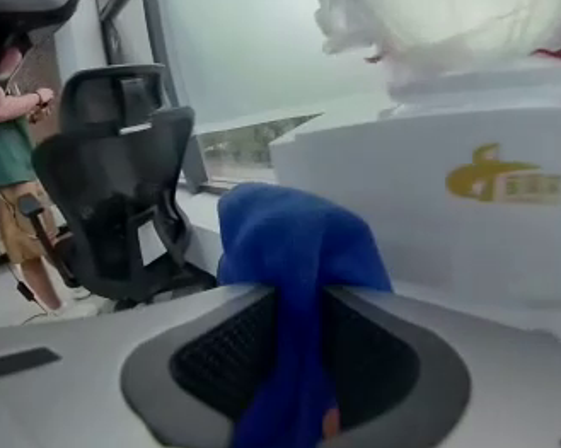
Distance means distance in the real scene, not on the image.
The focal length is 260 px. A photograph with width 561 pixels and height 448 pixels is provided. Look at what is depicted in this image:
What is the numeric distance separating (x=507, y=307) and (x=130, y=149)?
83.0 cm

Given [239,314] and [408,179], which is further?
[408,179]

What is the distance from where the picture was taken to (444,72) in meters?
0.139

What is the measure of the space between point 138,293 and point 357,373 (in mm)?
1083

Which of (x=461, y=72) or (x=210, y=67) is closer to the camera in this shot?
(x=461, y=72)

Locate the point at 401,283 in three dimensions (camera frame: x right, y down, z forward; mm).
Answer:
(75, 40, 155)

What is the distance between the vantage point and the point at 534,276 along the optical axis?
0.102 metres

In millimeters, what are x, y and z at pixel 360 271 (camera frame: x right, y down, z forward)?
(34, 21, 109)

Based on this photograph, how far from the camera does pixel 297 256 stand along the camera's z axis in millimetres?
108

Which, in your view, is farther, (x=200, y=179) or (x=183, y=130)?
(x=200, y=179)

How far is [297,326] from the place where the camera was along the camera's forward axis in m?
0.112

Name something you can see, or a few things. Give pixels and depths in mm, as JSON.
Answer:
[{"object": "cloth", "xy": [292, 237], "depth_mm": 108}, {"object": "dispenser", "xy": [532, 224], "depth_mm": 91}]

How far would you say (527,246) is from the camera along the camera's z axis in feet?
0.319

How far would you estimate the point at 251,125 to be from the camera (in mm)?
1177

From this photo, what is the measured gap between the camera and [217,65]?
1.097 meters

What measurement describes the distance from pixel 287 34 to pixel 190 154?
0.972m

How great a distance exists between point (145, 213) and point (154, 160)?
0.196m

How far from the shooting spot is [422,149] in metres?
0.110
